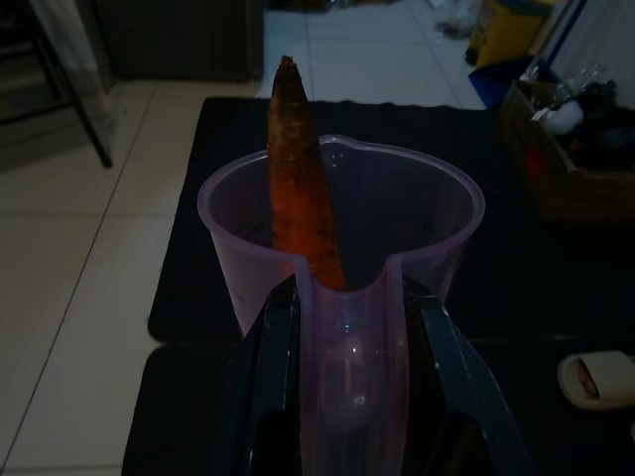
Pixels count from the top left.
Seen from the camera, pixel (388,362) lies at a depth of 3.5 inches.
From the viewpoint of this photo, pixel (590,83) is 43.7 inches away.
Ranking pixel (366,346) and pixel (603,111) by depth, the farther comes out as pixel (603,111).
From where the picture was taken, pixel (569,111) is about 39.9 inches away.
From the lens, pixel (112,225) is about 36.0 inches away.
A string stretched from pixel (569,111) to pixel (112,225) would measure 45.7 inches.
